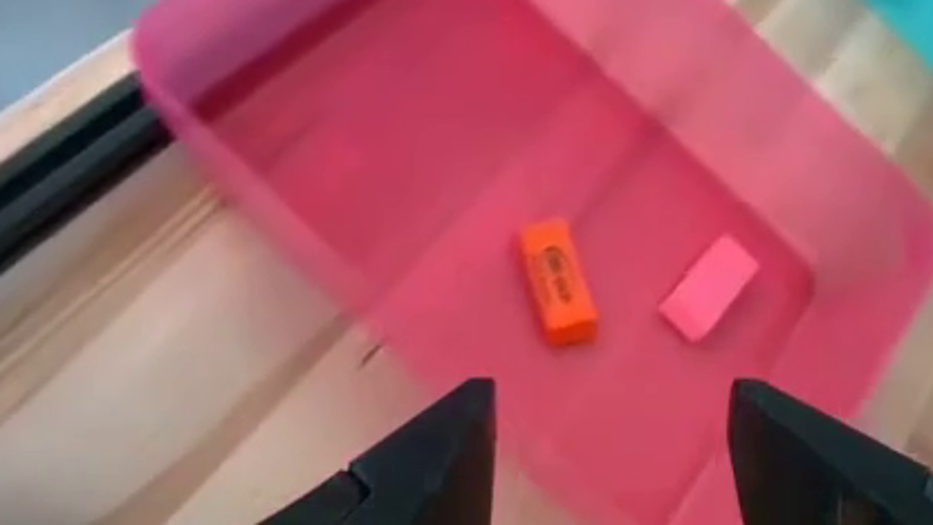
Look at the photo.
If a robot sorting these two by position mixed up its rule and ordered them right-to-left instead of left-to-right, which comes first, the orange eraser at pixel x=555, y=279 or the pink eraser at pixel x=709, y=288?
the pink eraser
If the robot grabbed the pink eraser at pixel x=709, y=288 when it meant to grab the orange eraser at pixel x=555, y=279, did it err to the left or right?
right
